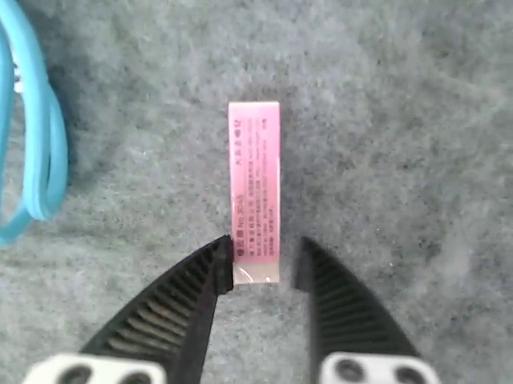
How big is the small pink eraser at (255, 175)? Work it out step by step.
True size ≈ 5.9 cm
Edges: (254, 103), (257, 282)
Size in pixels = √((257 − 254)² + (282 − 103)²) = 179 px
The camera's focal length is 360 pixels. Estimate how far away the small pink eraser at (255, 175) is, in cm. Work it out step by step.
Depth = focal length × true size ÷ size in pixels = 360 × 5.9 ÷ 179 = 11.9 cm
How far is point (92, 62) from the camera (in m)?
0.120
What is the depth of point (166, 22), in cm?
11.8
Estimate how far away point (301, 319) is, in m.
0.136
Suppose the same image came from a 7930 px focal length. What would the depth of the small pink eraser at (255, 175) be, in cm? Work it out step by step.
Depth = focal length × true size ÷ size in pixels = 7930 × 5.9 ÷ 179 = 261.4 cm
